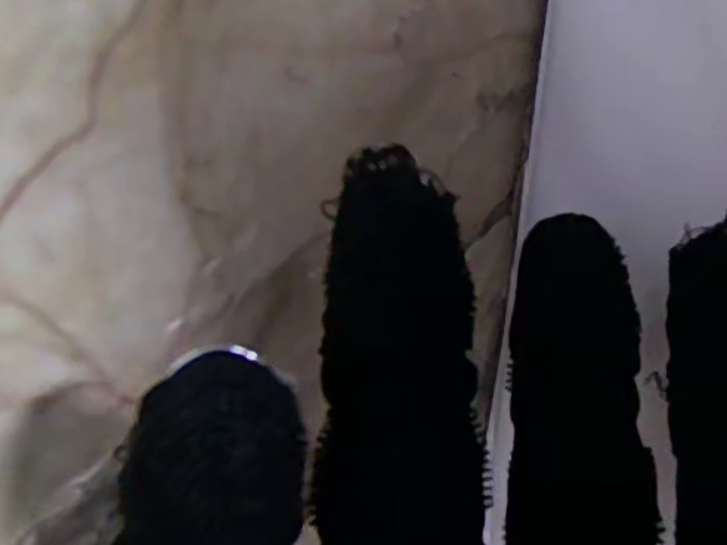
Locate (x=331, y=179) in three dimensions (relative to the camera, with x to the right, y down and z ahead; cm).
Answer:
(-0.4, -1.4, 12.9)

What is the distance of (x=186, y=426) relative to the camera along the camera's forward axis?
9.7 centimetres

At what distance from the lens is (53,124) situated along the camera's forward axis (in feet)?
0.32

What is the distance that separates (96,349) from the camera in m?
0.11

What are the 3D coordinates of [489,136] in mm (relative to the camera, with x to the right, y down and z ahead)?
(25, -26, 158)

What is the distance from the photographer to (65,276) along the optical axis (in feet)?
0.34

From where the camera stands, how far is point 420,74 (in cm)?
13.8

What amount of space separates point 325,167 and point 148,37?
0.114 ft

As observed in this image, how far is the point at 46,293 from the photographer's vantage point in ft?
0.33

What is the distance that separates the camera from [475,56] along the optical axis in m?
0.15

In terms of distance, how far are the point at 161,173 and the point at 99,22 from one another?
0.060ft

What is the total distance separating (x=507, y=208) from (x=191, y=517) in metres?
0.10

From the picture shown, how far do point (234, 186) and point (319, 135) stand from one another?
1.6 centimetres

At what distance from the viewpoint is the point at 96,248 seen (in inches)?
4.08

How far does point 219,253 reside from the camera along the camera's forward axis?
0.12 meters

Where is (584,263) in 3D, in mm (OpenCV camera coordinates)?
(33, -2, 118)
